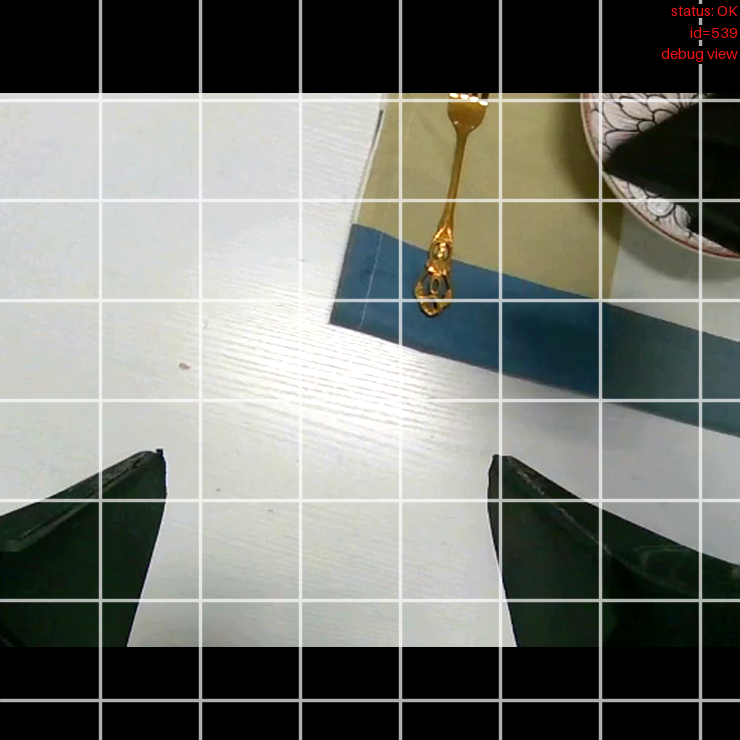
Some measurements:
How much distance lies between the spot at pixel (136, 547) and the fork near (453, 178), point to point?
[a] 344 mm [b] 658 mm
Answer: [a]
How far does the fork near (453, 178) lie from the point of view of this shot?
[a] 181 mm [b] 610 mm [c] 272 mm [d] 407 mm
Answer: [d]
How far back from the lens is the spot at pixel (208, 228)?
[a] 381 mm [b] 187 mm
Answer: [a]
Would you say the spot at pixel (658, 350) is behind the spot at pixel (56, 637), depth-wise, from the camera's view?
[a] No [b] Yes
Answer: [b]
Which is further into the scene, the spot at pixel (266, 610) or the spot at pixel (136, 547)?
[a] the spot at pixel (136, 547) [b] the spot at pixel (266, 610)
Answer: [b]
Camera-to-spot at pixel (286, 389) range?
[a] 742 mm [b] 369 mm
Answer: [b]
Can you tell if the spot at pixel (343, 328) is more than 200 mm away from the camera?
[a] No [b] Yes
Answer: [b]
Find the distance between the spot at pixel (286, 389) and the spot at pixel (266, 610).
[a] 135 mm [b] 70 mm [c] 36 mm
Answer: [a]
